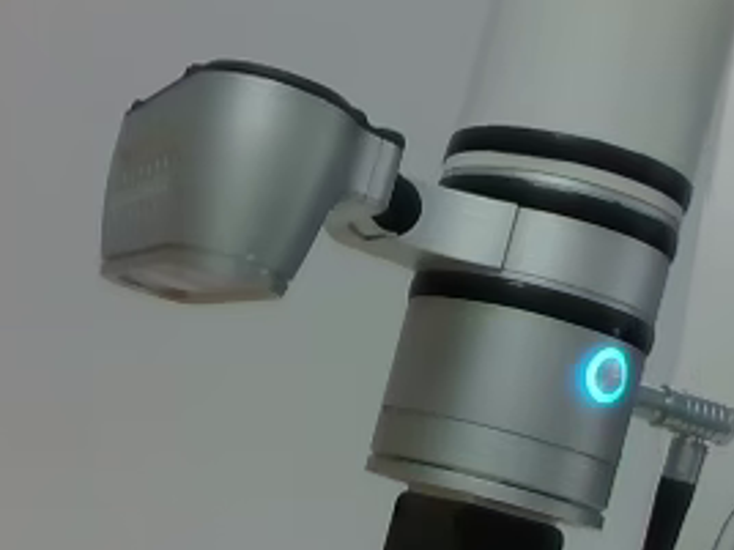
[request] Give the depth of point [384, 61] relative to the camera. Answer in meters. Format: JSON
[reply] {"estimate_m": 0.774}
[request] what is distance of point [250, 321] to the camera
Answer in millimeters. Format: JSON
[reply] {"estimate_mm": 785}
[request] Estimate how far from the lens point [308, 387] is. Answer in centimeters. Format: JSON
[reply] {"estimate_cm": 78.3}
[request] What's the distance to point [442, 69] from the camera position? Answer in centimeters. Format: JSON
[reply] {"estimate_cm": 77.1}
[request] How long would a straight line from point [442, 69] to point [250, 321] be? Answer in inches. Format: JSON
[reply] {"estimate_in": 5.7}
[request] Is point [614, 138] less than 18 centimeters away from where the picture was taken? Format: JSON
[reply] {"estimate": false}
